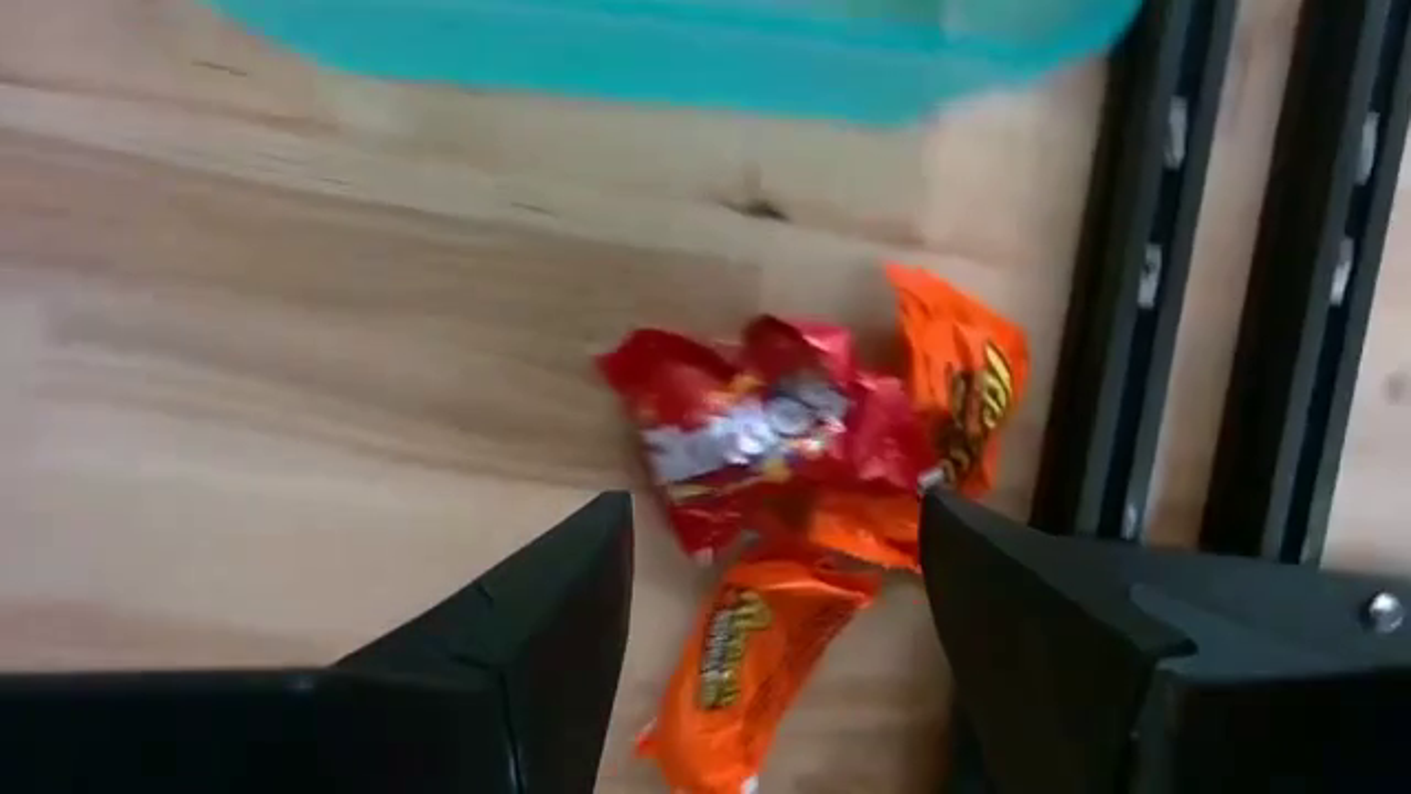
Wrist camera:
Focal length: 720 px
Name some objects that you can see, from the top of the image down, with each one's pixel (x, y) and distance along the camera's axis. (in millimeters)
teal plastic container: [847, 60], 189 mm
black metal rail: [1339, 146], 189 mm
black metal rail: [1147, 184], 184 mm
orange candy wrapper: [966, 365], 176 mm
red candy wrapper: [722, 431], 170 mm
orange candy wrapper: [774, 612], 183 mm

